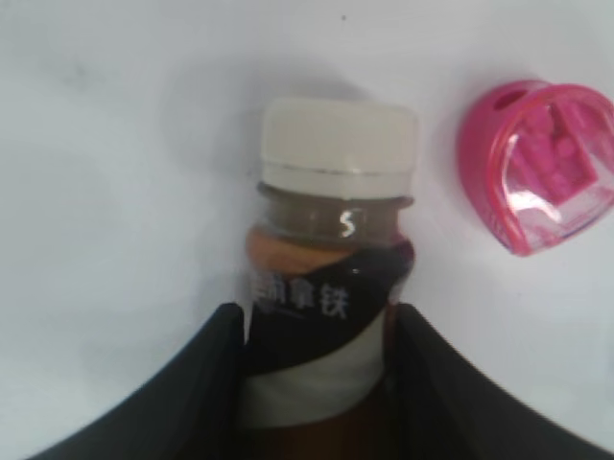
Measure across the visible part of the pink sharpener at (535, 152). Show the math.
True size ~ 4.2 cm
Edges: (535, 80), (535, 251)
Size in the image = 251 - 80 = 171 px
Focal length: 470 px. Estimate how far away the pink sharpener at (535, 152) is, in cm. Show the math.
Depth = focal length * true size / size in the image = 470 * 4.2 / 171 = 11.5 cm
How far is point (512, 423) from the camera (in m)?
0.070
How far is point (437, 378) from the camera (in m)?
0.084
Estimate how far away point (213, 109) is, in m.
0.113
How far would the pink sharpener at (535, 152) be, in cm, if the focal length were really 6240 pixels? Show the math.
Depth = focal length * true size / size in the image = 6240 * 4.2 / 171 = 153.3 cm
